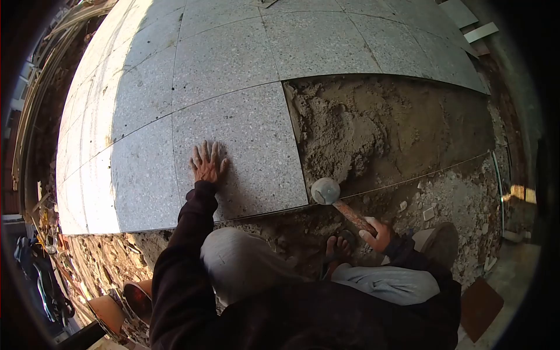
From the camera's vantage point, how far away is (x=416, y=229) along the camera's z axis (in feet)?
1.851

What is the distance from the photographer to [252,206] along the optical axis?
0.516 metres

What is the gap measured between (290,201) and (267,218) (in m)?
0.097

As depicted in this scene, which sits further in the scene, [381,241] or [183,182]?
[183,182]

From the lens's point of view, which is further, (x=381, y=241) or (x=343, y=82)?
(x=343, y=82)

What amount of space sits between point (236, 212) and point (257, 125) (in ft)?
0.879

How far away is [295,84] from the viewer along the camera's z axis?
1.831ft

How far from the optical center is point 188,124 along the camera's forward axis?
532 mm

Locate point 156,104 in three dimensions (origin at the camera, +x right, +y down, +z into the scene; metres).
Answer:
(-0.468, -0.293, 0.541)

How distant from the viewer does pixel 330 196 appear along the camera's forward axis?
36.7 centimetres

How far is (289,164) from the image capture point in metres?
0.513

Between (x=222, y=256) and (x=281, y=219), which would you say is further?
(x=281, y=219)

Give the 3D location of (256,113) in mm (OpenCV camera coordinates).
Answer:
(-61, -204, 520)

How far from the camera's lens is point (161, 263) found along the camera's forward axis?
24.4cm

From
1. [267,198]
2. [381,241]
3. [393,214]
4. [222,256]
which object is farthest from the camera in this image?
[393,214]

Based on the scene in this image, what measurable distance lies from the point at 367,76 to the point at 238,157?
0.559 meters

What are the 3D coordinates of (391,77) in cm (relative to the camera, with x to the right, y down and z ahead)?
(47.7, -42.5, 53.8)

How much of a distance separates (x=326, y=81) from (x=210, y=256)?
0.625 metres

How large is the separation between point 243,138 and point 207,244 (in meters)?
0.327

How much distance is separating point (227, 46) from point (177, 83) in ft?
0.791

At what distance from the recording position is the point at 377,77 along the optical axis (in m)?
0.532

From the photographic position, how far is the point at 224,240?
30.0cm

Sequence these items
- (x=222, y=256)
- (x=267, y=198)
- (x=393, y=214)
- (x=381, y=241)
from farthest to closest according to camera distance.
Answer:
(x=393, y=214) > (x=267, y=198) > (x=381, y=241) > (x=222, y=256)
